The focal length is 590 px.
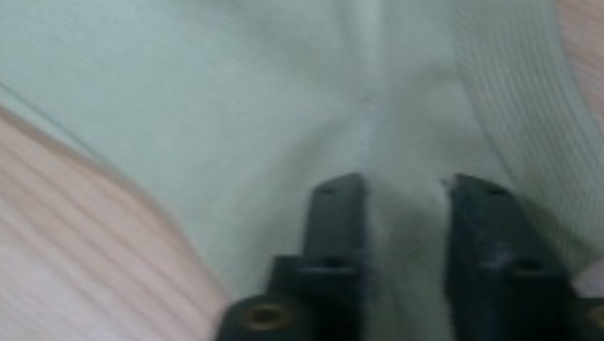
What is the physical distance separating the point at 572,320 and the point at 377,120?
0.048 m

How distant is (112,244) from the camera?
0.428 ft

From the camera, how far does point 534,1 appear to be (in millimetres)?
98

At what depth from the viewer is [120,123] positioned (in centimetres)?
11.8

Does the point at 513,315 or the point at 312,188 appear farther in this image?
the point at 312,188

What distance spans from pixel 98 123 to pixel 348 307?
0.071m

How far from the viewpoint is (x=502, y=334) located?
0.071 metres

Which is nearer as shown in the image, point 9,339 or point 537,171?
point 537,171

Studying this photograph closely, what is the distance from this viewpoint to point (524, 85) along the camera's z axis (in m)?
0.095

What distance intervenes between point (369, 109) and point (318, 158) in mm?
13

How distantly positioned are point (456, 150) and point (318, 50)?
0.100 feet

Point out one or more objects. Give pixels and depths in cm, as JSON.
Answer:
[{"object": "sock", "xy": [223, 50], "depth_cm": 11.5}]

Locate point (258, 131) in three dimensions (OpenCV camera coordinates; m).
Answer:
(-0.007, -0.007, 0.106)

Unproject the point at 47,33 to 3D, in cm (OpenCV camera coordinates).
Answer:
(-5.4, -2.9, 13.1)

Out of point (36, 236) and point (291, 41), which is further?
point (36, 236)

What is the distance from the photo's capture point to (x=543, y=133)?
9.3 cm

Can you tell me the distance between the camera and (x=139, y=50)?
122 mm

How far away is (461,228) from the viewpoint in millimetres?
85
